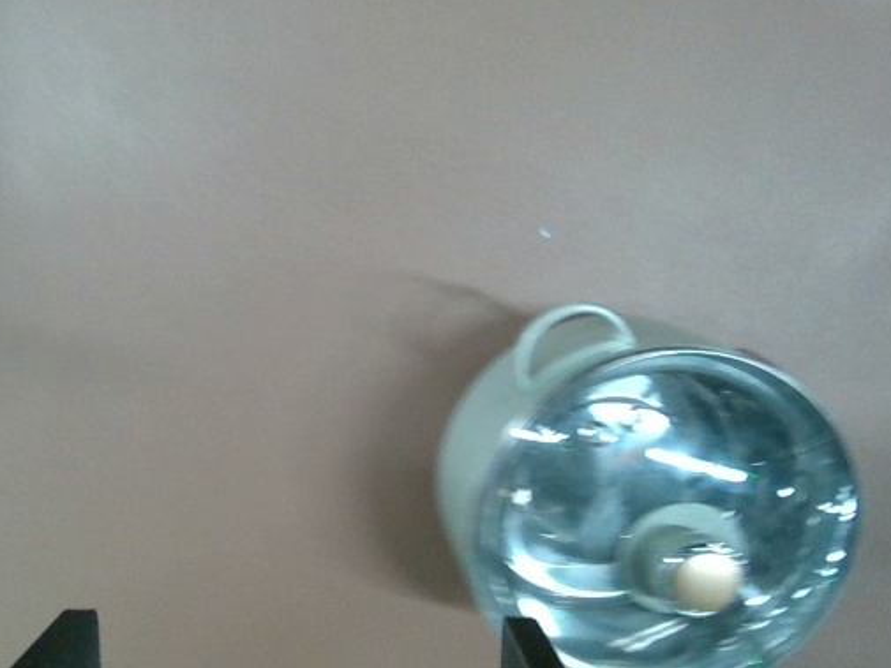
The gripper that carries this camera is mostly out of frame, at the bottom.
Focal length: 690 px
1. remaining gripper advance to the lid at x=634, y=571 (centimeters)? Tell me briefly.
Roughly 21.8 centimeters ahead of the tips.
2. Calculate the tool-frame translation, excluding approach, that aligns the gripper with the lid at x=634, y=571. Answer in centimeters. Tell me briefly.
Move 17.5 centimeters right and 5.8 centimeters down.
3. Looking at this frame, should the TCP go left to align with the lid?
No
